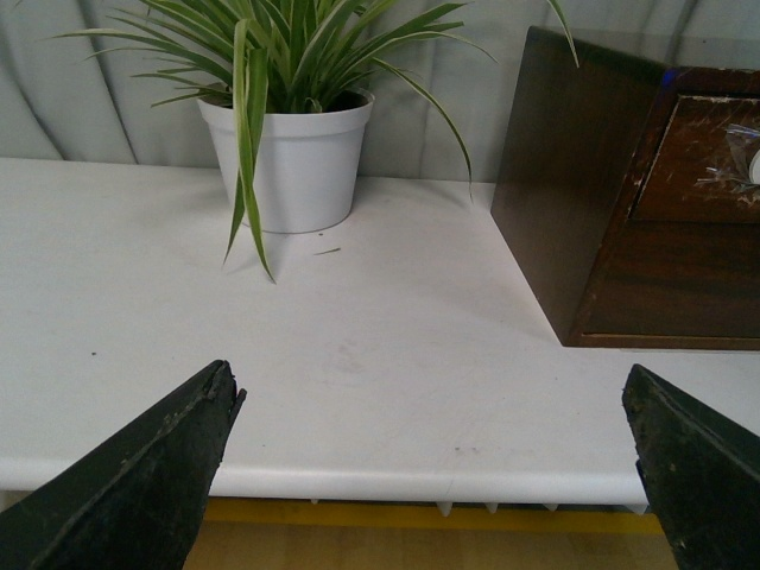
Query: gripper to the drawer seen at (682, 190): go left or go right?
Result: Right
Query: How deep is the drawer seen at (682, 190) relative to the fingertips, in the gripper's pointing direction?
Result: 21.7 cm
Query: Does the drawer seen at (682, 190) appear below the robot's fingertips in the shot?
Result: No
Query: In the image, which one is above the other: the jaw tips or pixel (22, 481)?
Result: The jaw tips
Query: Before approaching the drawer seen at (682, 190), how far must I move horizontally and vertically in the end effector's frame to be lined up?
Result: 18.6 cm to the right and 2.8 cm down
